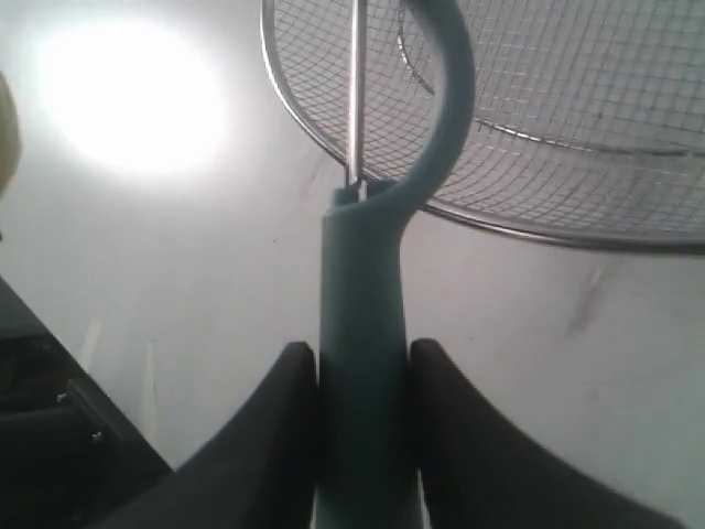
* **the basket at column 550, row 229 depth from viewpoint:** 183mm
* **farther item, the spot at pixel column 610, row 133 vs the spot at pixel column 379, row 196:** the spot at pixel column 610, row 133
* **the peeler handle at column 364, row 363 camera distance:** 102mm
